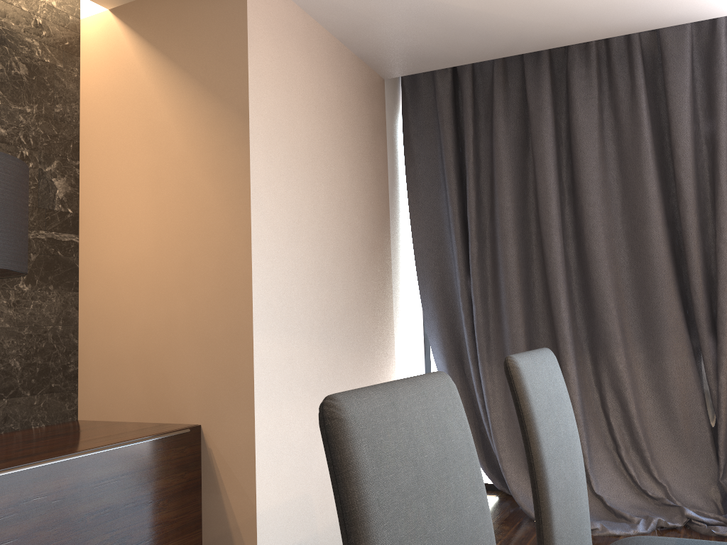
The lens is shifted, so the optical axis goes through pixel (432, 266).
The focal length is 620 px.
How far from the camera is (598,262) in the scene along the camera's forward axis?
345 centimetres

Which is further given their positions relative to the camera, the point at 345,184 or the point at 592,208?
the point at 592,208

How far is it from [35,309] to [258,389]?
3.44 ft

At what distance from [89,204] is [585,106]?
2.59 m

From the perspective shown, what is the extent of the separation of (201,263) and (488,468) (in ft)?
6.82

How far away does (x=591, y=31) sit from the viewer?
3219 millimetres

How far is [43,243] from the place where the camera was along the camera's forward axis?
2633 mm

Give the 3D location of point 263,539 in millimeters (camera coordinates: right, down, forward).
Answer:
(-626, 1014, 2316)

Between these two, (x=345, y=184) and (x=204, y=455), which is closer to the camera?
(x=204, y=455)

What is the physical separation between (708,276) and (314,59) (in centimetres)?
233

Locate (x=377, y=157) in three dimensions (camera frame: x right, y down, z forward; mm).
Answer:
(-311, -617, 3550)

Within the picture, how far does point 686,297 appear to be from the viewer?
3477mm

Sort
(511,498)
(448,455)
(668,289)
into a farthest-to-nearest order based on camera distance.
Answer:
(511,498) → (668,289) → (448,455)

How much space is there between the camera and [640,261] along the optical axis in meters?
3.43

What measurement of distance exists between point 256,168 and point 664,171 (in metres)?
2.26

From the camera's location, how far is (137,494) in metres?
2.14

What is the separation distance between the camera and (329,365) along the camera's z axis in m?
2.87

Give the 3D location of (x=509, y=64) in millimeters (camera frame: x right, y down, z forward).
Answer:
(467, -1219, 3764)

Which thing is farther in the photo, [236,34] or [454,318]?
[454,318]

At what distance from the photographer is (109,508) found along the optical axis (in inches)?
80.4

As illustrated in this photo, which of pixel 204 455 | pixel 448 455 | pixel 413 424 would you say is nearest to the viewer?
pixel 413 424

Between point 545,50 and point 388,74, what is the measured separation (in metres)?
0.92

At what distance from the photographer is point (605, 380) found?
342cm
